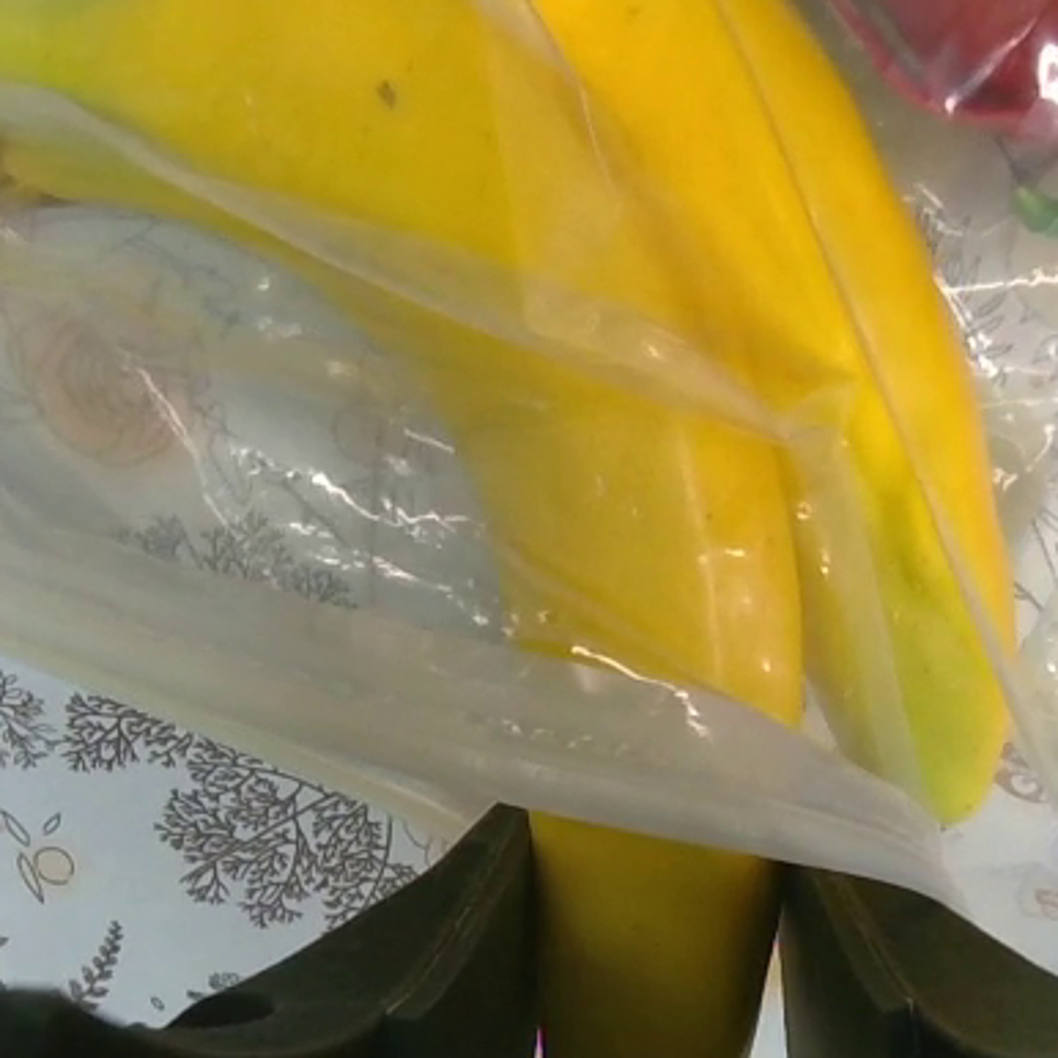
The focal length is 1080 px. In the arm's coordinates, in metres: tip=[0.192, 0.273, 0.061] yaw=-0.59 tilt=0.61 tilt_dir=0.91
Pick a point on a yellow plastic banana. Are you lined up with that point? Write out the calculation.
Yellow plastic banana: at (404, 116)
Going straight down, the gripper lands at: (665, 808)
Offset right in the picture ≈ -0.029 m
Offset up in the picture ≈ 0.084 m
Picture right, in the arm's axes = (cos(yaw), sin(yaw)) = (cos(-0.59), sin(-0.59)) = (0.831, -0.556)
Picture up, in the arm's axes = (-sin(yaw), cos(yaw)) = (0.556, 0.831)
Move = offset right * picture right + offset up * picture up = -0.029 * (0.831, -0.556) + 0.084 * (0.556, 0.831) = (0.023, 0.086) m
Target = tip + move = (0.192, 0.273) + (0.023, 0.086) = (0.215, 0.359) m
Distance to move = sqrt(0.023^2 + 0.086^2) = 0.089 m
Lined up (within 0.02 m)? 0.089 >= 0.02, so no
